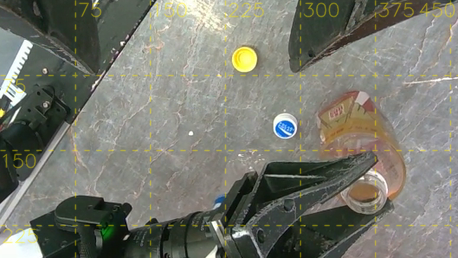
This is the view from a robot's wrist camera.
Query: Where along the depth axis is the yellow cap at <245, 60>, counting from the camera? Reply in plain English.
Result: Maybe 42.4 cm.
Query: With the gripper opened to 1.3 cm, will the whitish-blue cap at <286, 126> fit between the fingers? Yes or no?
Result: No.
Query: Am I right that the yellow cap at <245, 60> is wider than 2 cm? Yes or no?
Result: Yes.
